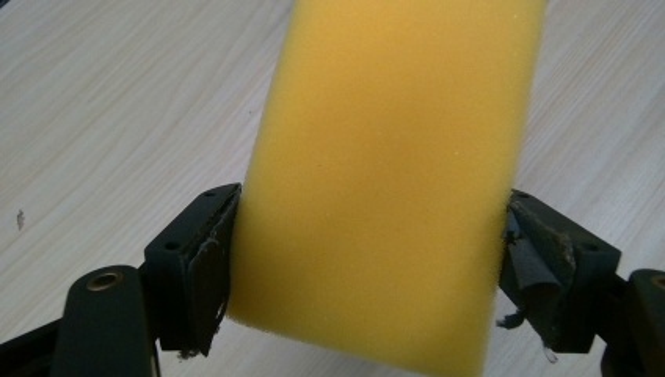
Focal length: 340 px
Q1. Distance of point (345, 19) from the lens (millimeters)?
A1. 87 millimeters.

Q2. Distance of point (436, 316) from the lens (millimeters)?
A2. 79 millimeters.

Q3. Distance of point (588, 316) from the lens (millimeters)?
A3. 67 millimeters.

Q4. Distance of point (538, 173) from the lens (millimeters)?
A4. 200 millimeters.

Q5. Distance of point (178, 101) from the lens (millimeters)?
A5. 259 millimeters.

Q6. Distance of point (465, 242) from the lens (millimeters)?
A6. 81 millimeters.

